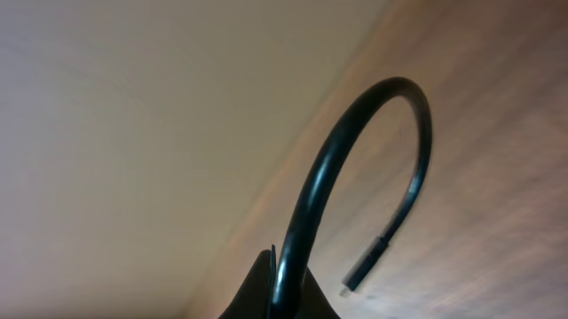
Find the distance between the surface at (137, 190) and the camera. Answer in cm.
59.1 cm
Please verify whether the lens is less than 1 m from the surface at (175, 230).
yes
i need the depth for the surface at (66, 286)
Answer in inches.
28.8 in
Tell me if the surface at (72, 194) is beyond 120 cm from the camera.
no
